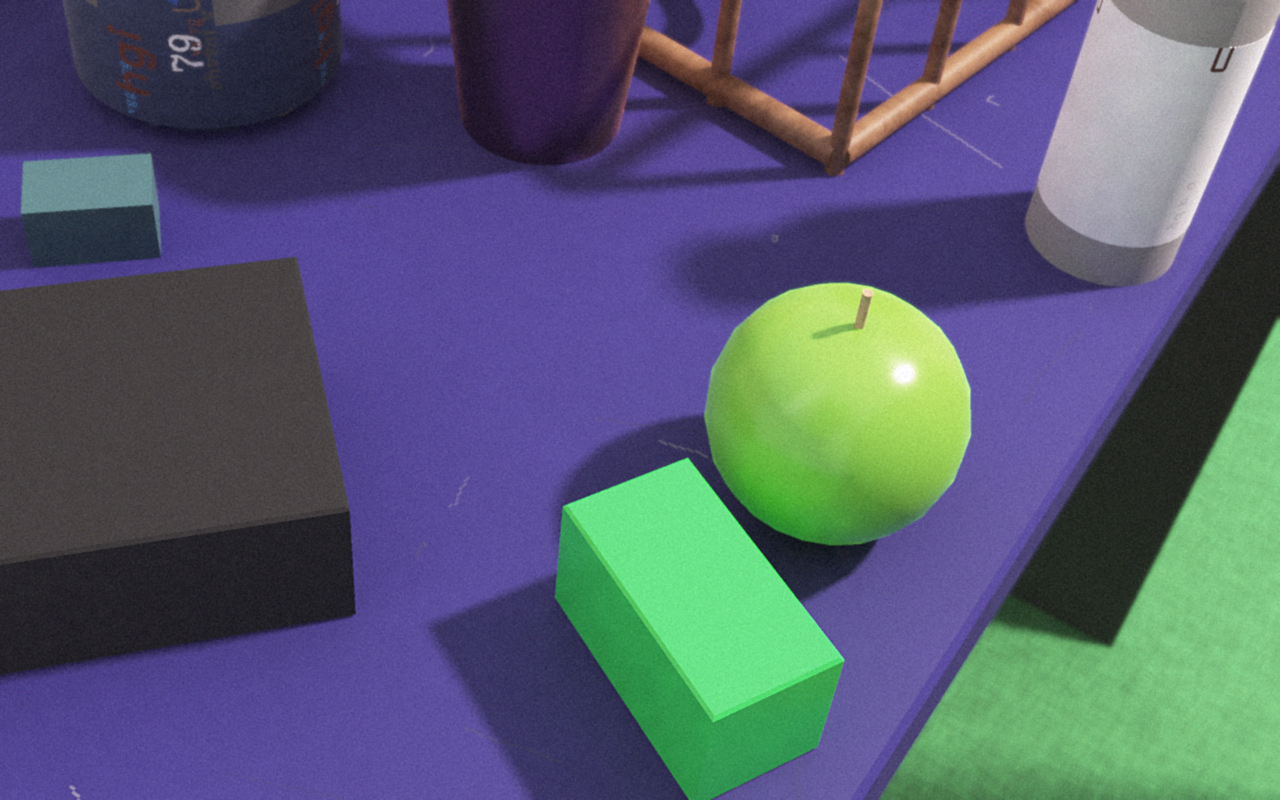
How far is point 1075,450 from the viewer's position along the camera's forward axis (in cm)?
43.1

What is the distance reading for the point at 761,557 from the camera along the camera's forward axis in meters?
0.353

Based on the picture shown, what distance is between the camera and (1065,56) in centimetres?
55.8

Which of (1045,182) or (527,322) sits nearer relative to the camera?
(527,322)

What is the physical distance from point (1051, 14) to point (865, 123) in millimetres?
104

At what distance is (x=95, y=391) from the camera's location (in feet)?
1.192

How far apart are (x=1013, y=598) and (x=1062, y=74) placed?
1089 millimetres

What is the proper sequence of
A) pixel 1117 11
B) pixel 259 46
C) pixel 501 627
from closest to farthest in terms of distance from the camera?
pixel 501 627
pixel 1117 11
pixel 259 46

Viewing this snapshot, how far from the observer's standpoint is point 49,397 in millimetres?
361

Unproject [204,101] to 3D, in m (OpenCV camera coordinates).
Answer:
(-0.125, -0.086, 0.474)

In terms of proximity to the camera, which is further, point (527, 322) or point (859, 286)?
point (527, 322)

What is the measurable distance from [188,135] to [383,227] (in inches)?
2.77

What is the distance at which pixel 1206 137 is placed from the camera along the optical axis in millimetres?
442

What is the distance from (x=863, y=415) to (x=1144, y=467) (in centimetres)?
110.2

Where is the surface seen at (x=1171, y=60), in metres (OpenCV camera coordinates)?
(0.136, -0.087, 0.423)

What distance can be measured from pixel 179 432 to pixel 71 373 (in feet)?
0.101

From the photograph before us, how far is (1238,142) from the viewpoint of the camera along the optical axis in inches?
20.97

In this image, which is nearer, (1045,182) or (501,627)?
(501,627)

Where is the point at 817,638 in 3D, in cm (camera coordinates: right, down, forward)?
(3.6, 4.9, 33.9)

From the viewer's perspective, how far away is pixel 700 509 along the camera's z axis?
0.360 m

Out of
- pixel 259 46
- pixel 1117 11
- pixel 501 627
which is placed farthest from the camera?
pixel 259 46

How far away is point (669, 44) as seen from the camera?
1.716ft

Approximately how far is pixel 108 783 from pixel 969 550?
205 millimetres
